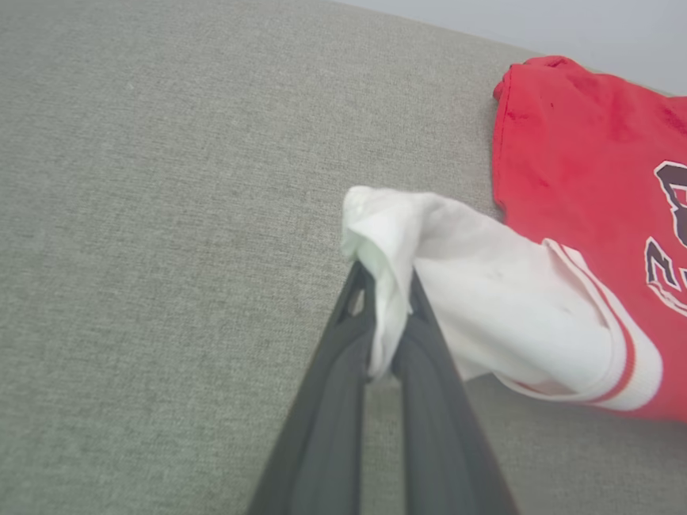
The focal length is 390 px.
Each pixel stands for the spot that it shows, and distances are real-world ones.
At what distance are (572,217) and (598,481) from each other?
0.450 ft

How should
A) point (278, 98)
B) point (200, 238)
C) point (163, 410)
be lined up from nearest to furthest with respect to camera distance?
1. point (163, 410)
2. point (200, 238)
3. point (278, 98)

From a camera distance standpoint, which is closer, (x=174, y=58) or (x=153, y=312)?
(x=153, y=312)

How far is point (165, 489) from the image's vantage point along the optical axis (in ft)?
0.465

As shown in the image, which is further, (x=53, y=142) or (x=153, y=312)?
(x=53, y=142)

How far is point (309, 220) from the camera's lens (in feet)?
0.649

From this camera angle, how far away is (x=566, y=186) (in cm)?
22.8

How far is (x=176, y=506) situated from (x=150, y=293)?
7.9 cm

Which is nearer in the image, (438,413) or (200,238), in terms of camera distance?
(438,413)

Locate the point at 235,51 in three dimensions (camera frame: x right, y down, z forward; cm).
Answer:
(-7.7, -14.8, 28.1)

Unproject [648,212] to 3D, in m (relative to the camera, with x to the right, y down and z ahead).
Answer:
(0.200, -0.029, 0.227)

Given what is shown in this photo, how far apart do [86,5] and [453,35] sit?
32.1 centimetres

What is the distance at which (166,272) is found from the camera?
6.97 inches

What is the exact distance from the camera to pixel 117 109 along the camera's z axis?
229 millimetres

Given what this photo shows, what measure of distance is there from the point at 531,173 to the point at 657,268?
93 mm

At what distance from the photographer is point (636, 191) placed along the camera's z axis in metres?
0.236

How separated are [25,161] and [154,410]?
142 millimetres

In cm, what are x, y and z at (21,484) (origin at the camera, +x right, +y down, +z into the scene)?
(-10.5, 7.5, 13.9)

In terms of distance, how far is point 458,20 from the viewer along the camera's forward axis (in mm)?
539

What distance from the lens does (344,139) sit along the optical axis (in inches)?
9.25

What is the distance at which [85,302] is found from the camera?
0.550ft

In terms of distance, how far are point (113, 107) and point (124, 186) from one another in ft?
0.212

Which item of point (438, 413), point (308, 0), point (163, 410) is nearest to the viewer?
point (438, 413)
